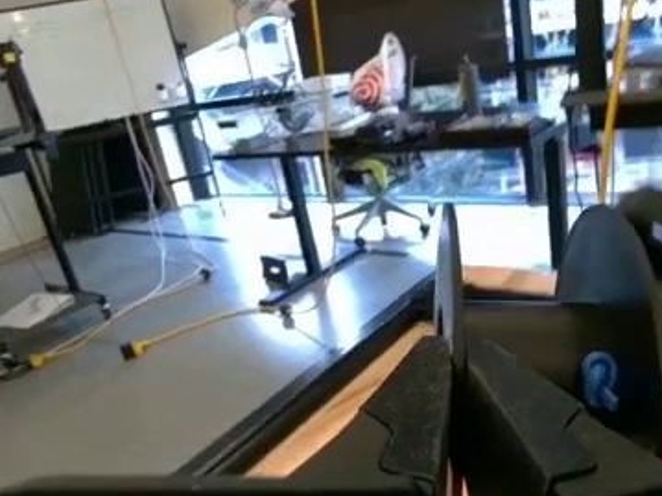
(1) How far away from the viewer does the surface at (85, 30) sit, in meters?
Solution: Approx. 3.801 meters
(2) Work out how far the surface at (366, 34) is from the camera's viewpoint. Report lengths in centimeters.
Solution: Approx. 333.6 centimeters
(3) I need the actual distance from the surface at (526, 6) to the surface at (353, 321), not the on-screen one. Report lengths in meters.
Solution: Approx. 1.755 meters
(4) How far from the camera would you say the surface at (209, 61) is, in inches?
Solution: Approx. 160.8 inches
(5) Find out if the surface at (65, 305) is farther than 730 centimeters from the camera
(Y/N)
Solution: N
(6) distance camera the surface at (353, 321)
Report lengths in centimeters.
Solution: Approx. 269.2 centimeters
